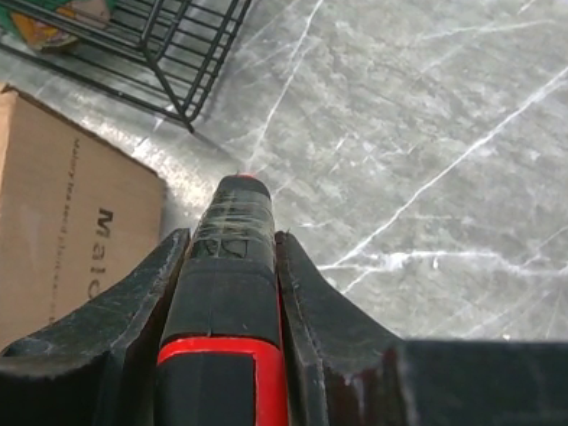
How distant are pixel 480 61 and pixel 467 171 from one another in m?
0.098

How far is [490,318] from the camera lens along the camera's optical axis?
0.461m

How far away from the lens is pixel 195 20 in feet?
1.631

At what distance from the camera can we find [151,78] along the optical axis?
0.494m

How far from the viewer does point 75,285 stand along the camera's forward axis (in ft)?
1.039

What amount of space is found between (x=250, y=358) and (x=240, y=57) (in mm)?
445

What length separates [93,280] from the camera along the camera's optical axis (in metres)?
0.337

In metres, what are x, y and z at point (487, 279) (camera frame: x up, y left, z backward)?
(-0.052, -0.162, -0.465)

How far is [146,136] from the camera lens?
19.18 inches

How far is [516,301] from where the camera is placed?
0.463 meters

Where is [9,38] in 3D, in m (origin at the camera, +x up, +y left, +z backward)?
(0.162, 0.255, -0.503)

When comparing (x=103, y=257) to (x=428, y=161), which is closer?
(x=103, y=257)

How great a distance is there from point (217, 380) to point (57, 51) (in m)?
0.480

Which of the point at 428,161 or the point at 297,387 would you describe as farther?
the point at 428,161

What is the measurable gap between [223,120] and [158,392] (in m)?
0.423

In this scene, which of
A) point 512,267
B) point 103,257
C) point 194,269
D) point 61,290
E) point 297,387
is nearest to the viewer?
point 297,387

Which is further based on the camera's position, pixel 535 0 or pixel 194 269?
pixel 535 0

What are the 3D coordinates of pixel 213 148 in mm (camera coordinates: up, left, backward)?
(56, 61, -485)

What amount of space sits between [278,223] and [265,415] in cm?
39.9

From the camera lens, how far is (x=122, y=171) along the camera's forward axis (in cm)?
38.0

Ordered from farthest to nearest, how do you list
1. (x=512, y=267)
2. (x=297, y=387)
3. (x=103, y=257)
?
(x=512, y=267) → (x=103, y=257) → (x=297, y=387)

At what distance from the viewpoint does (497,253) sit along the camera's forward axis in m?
0.468

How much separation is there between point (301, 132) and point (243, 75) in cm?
7.3
